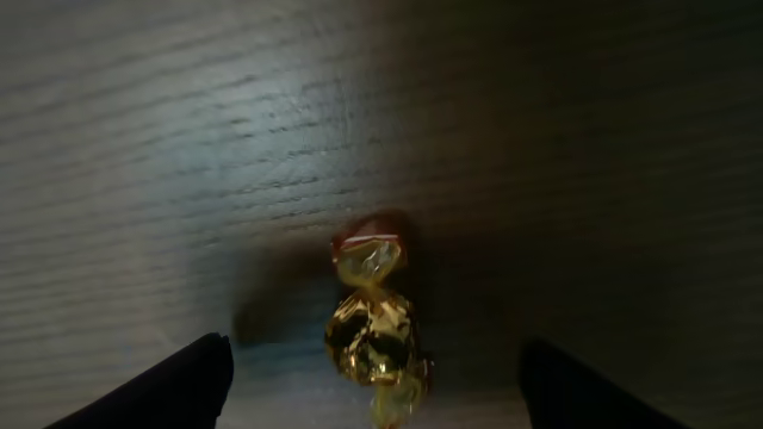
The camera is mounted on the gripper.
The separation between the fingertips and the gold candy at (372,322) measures 1.5 centimetres.
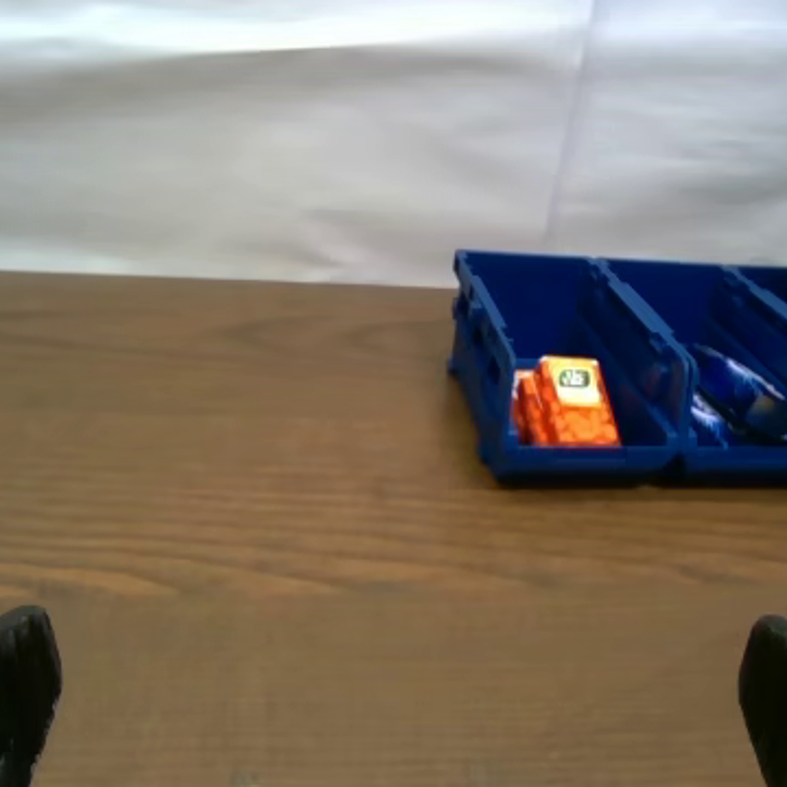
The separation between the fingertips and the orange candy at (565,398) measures 32.0 centimetres.
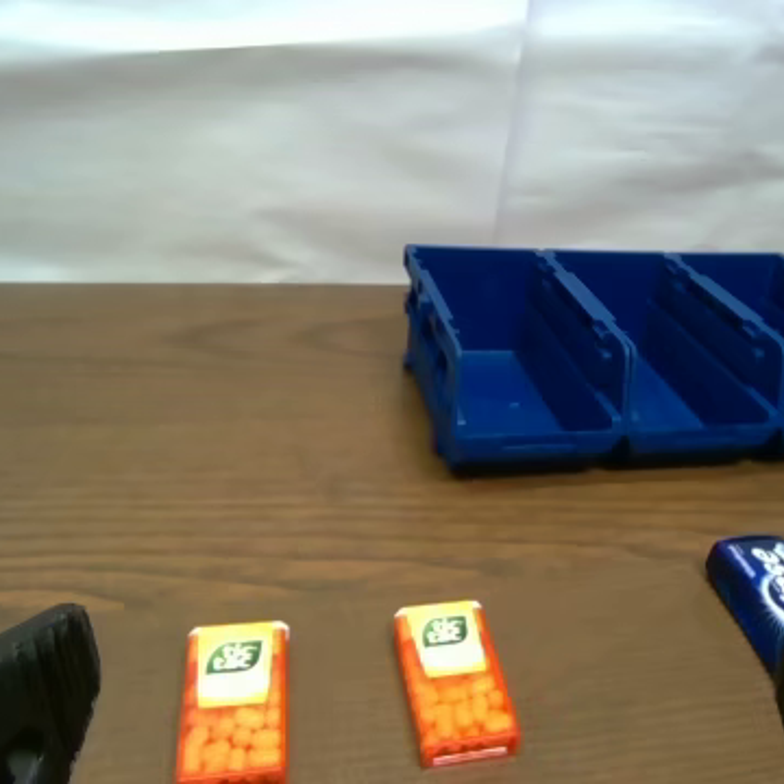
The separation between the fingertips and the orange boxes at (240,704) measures 18.9 centimetres.
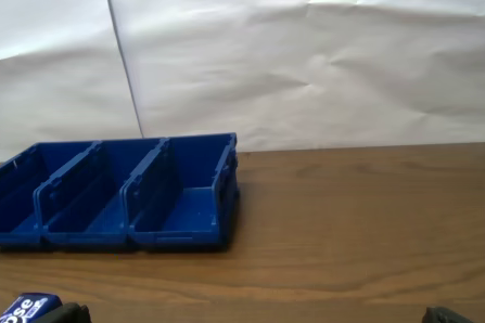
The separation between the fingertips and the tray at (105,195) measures 44.9 centimetres.
